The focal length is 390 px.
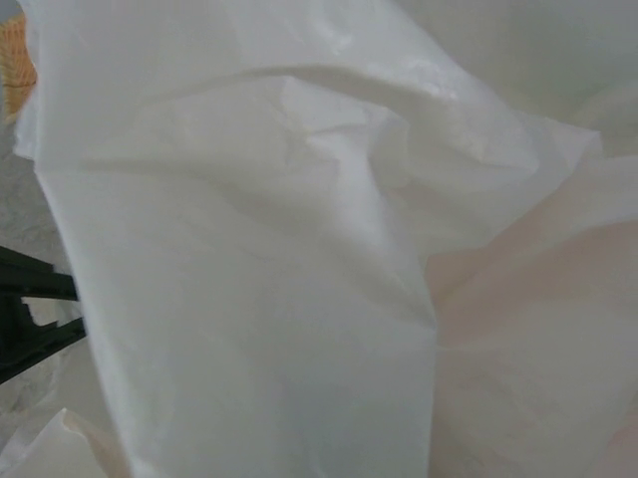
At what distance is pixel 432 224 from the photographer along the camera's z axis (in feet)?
0.796

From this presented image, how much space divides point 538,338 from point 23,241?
48.6 centimetres

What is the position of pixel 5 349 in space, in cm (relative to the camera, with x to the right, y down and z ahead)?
(-16.2, 5.6, 19.7)

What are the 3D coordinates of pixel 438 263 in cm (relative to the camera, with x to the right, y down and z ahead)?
(7.2, 1.5, 24.3)

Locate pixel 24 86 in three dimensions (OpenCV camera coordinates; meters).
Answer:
(-0.343, -0.177, 0.443)

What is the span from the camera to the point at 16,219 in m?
0.430

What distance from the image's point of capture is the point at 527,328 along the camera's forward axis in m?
0.216

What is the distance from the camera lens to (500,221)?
0.773 feet

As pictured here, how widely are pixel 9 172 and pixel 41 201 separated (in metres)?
0.088

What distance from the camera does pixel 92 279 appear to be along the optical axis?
21.2 centimetres

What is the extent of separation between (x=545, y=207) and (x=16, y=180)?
21.22 inches

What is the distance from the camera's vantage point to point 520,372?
0.207 metres

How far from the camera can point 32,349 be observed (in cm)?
20.3

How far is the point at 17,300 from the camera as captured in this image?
20.7 cm

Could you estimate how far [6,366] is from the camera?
0.644 ft
